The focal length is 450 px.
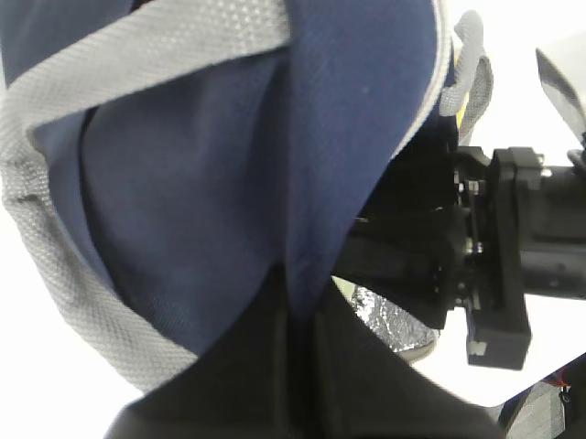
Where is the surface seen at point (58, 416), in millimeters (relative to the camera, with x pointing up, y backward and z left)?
(-119, -255, 132)

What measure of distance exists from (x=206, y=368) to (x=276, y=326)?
0.019m

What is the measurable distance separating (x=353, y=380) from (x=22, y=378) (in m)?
0.245

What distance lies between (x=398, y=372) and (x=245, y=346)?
26 millimetres

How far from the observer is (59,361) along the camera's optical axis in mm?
250

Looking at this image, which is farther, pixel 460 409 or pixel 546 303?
pixel 546 303

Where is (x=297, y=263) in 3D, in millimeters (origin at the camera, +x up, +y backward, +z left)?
(-14, -104, -1)

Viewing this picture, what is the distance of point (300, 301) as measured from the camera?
10.1cm

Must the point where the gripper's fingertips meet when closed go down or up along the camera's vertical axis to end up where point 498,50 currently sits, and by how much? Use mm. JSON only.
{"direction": "up", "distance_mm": 146}

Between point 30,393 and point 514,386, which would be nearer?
point 30,393

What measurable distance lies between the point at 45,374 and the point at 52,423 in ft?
0.102

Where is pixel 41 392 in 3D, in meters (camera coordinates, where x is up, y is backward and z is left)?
(-0.104, -0.250, 0.138)

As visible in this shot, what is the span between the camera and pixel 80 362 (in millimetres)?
255

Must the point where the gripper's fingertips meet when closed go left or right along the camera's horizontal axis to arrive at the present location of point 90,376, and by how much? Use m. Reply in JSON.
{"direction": "left", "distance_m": 0.118}

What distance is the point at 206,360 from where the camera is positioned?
0.072 metres

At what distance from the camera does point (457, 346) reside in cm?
37.3

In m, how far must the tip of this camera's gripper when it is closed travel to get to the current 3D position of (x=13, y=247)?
0.183

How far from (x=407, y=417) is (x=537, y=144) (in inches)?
14.18

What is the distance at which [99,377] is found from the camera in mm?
261

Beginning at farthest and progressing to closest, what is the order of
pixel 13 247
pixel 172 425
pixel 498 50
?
pixel 498 50 → pixel 13 247 → pixel 172 425

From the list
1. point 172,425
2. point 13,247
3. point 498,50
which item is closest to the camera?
point 172,425

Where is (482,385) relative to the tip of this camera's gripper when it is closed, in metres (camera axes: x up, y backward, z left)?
(-0.121, -0.273, -0.161)

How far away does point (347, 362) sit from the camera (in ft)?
0.239

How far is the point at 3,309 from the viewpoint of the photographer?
0.770 ft

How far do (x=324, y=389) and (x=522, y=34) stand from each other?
346mm

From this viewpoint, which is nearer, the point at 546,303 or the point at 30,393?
the point at 30,393

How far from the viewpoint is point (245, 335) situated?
3.20 inches
